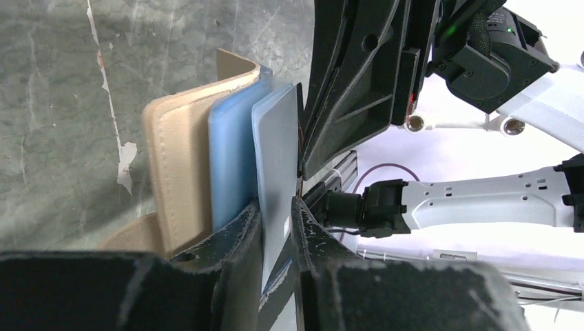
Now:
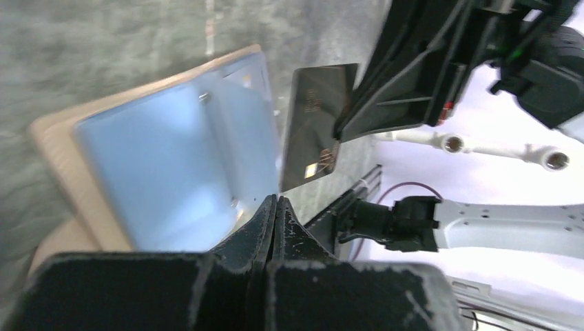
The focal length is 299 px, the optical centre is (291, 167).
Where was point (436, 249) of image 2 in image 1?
[409, 231]
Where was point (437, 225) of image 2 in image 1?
[405, 209]
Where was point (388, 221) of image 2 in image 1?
[360, 209]
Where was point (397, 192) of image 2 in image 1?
[372, 176]
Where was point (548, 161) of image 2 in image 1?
[506, 127]
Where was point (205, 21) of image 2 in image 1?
[92, 54]
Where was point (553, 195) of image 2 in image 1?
[521, 158]
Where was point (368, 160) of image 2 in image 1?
hidden
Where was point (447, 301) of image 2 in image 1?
on the gripper
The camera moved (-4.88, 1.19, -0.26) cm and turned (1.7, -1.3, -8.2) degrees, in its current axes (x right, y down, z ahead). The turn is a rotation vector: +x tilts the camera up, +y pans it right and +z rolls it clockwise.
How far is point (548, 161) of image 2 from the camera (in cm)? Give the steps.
In image 1: (506, 127)
Lens distortion: small
With the camera's turn undone = (506, 127) rotated by (-1.7, 1.3, 8.2) degrees = (519, 167)
Disparity in x = 519 - 548 = -29 px
Pixels from centre = 519 - 291 = 228 px
Depth = (focal length * move right - pixels from centre * move ahead) / disparity = (299 * (-4.88) - 228 * (-0.26)) / (-29) = (-1459.12 - (-59.28)) / (-29) = -1399.84 / (-29) = 48.3 cm
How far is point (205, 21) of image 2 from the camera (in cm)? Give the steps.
In image 1: (92, 54)
Lens distortion: small
With the camera's turn undone = (92, 54) rotated by (-1.7, 1.3, 8.2) degrees = (121, 40)
Disparity in x = 121 - 205 = -84 px
Pixels from centre = 121 - 291 = -170 px
Depth = (focal length * move right - pixels from centre * move ahead) / disparity = (299 * (-4.88) - (-170) * (-0.26)) / (-84) = (-1459.12 - 44.2) / (-84) = -1503.32 / (-84) = 17.9 cm
